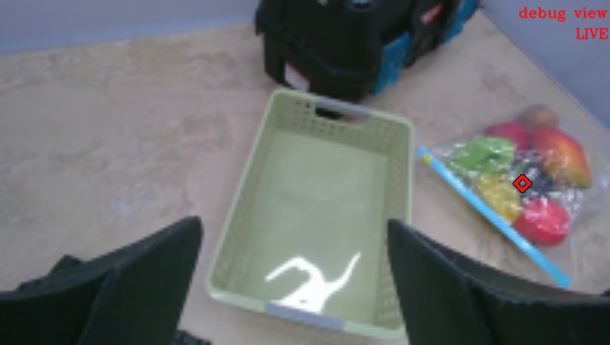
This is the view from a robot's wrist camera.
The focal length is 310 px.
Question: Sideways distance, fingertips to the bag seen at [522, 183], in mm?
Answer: 325 to the right

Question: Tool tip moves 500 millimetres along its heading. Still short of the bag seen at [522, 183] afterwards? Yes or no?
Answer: No.

